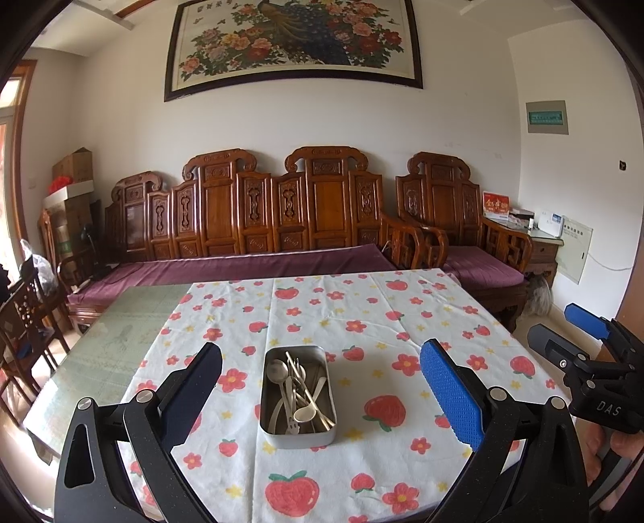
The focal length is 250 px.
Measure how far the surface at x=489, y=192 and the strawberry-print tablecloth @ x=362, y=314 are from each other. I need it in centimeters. 169 centimeters
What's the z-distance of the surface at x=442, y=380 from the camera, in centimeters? 9 centimeters
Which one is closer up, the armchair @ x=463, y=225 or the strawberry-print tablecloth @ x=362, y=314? The strawberry-print tablecloth
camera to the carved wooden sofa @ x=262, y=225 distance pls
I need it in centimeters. 148 centimeters
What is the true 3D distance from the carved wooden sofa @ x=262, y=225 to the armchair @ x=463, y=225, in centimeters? 139 centimeters
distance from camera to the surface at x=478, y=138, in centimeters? 141 centimeters
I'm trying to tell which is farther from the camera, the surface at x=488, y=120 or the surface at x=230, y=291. The surface at x=488, y=120
